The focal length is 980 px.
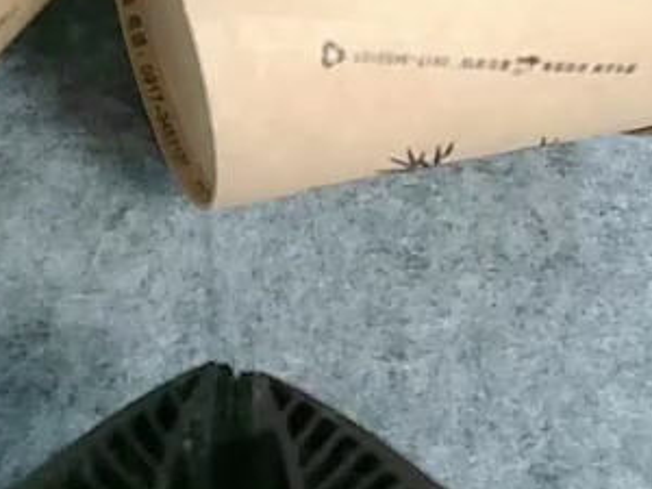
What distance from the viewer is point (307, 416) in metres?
0.12

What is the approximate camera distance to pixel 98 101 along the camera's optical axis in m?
0.18

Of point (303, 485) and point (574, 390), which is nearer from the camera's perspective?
point (303, 485)

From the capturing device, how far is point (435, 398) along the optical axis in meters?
0.18

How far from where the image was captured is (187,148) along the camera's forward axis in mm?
162

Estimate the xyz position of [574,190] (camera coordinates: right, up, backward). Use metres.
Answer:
(0.051, 0.011, -0.200)

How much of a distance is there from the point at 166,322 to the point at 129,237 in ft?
0.06

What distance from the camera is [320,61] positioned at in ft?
0.46

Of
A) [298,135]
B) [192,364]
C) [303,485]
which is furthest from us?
[192,364]

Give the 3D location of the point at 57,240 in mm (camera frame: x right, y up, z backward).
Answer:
(-48, 1, -173)

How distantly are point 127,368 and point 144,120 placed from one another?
0.05 m

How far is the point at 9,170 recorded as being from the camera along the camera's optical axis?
6.91 inches

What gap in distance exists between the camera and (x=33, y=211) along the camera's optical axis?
17.4 centimetres

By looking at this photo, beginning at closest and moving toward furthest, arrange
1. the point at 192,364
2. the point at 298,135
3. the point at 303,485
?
1. the point at 303,485
2. the point at 298,135
3. the point at 192,364

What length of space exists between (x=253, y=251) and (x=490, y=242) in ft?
0.15

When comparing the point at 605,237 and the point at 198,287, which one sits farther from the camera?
the point at 605,237

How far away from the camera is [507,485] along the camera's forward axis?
0.572 feet

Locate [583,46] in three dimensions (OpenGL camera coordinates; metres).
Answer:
(0.039, 0.030, -0.149)

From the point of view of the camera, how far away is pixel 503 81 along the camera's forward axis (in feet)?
0.49

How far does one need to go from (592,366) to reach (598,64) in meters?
0.06

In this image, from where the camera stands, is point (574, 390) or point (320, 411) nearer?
point (320, 411)

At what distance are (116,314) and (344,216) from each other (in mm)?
46

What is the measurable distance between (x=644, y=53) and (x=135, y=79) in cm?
9.3
